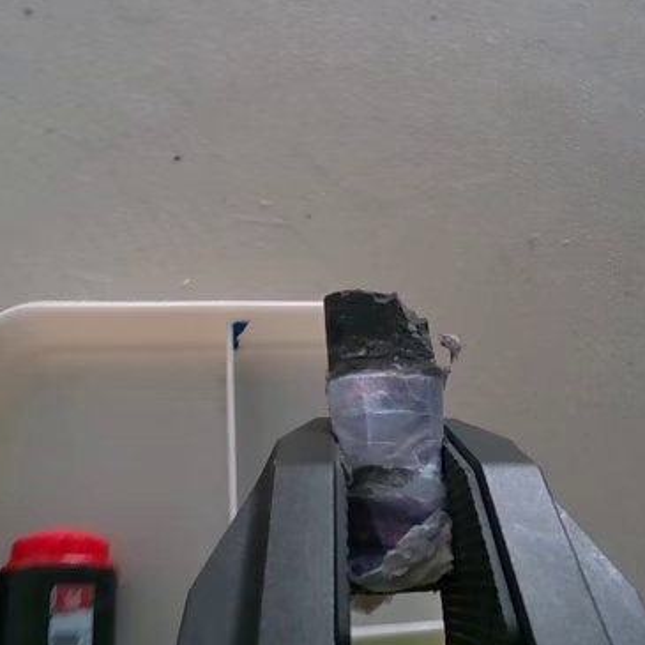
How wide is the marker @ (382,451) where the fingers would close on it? The width of the marker @ (382,451) is 0.013m.
